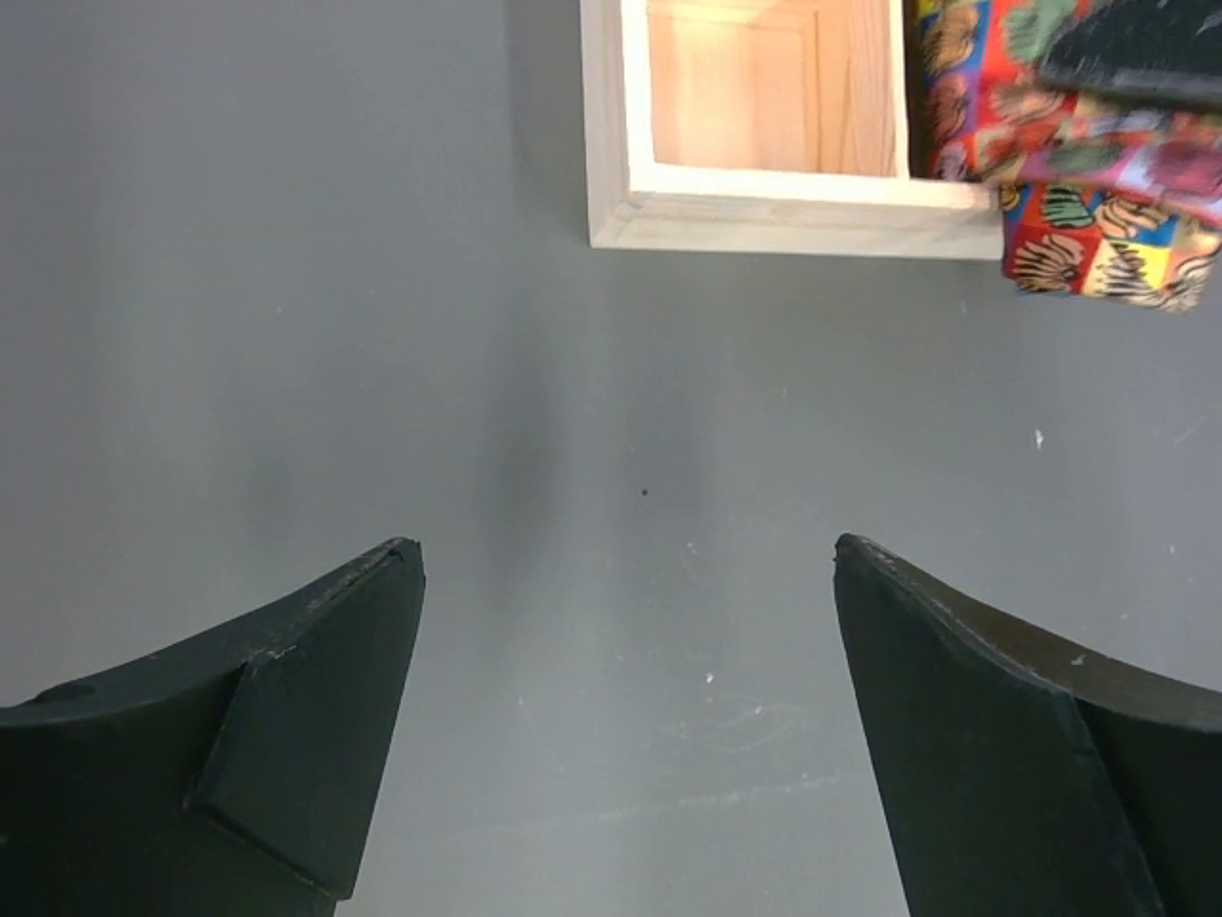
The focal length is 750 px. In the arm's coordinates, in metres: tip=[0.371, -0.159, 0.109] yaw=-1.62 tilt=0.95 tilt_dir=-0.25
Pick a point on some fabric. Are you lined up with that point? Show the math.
Fabric: pixel (1110, 190)
Spot straight below the gripper: (554, 536)
Error right in the image ≈ 0.126 m
Error up in the image ≈ 0.087 m
Image right, in the arm's axes = (cos(yaw), sin(yaw)) = (cos(-1.62), sin(-1.62)) = (-0.049, -0.999)
Image up, in the arm's axes = (-sin(yaw), cos(yaw)) = (0.999, -0.049)
Move = error right × image right + error up × image up = 0.126 × (-0.049, -0.999) + 0.087 × (0.999, -0.049) = (0.081, -0.130) m
Goal = tip + move = (0.371, -0.159) + (0.081, -0.130) = (0.452, -0.289) m
Distance to move = √(0.081² + (-0.130)²) = 0.153 m
Lined up (within 0.02 m)? 0.153 ≥ 0.02, so no
